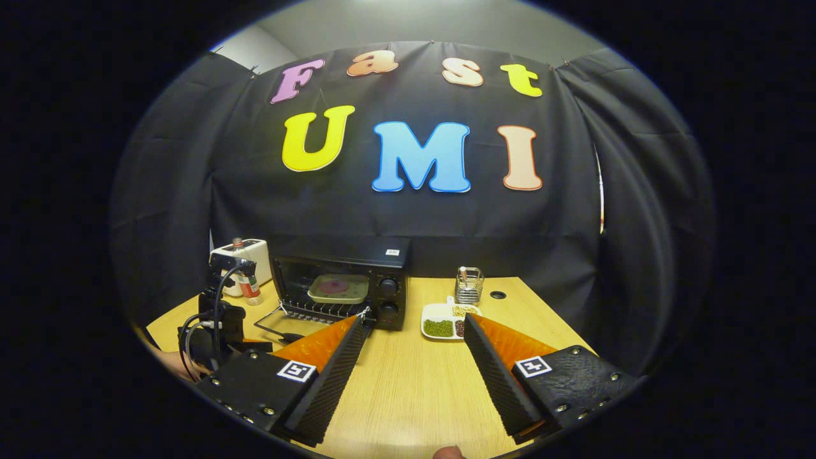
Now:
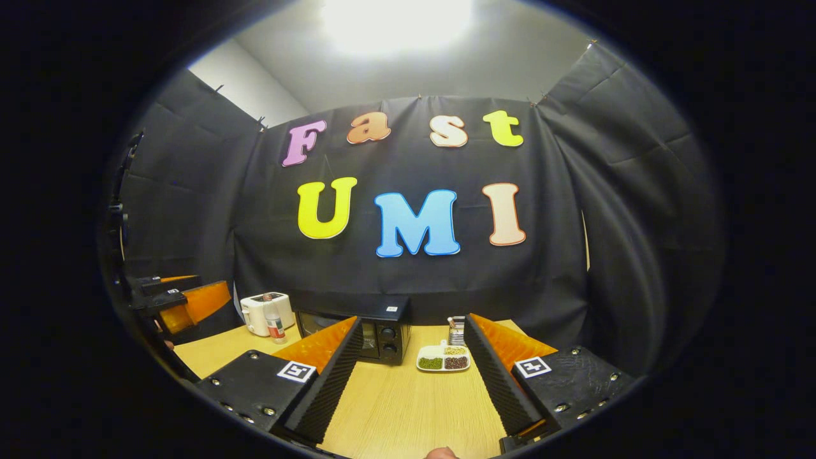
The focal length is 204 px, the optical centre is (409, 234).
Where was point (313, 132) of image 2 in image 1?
[309, 70]
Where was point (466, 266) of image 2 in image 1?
[475, 208]
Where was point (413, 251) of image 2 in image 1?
[416, 185]
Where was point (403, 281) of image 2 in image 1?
[403, 221]
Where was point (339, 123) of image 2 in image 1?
[339, 61]
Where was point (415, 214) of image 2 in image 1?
[421, 145]
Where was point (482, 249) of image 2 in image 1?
[494, 191]
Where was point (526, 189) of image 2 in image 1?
[545, 137]
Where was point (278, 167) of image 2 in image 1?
[266, 105]
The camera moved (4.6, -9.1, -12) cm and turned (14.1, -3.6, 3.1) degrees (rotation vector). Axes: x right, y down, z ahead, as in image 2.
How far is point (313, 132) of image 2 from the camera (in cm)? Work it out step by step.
Match in image 1: (309, 70)
Lens distortion: too large to triangulate
Depth by eye ≈ 98.8 cm
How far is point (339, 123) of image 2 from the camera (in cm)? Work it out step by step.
Match in image 1: (339, 61)
Lens distortion: too large to triangulate
Depth by eye ≈ 98.9 cm
